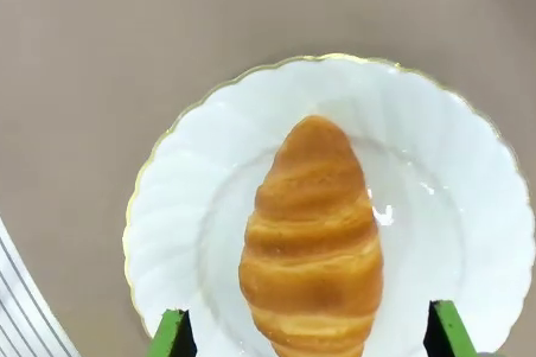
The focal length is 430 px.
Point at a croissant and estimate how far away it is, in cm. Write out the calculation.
Position in the image: (311, 249)
Edges: (245, 238), (382, 264)
Apparent size = √((382 - 245)² + (264 - 238)²) = 139 px
Physical size ≈ 6.4 cm
Depth = focal length × physical size / apparent size = 430 × 6.4 / 139 = 19.8 cm
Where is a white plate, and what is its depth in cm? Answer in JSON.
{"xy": [465, 214], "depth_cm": 20.9}
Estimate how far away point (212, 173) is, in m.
0.211
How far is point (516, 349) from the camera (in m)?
0.240
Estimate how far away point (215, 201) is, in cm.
21.7
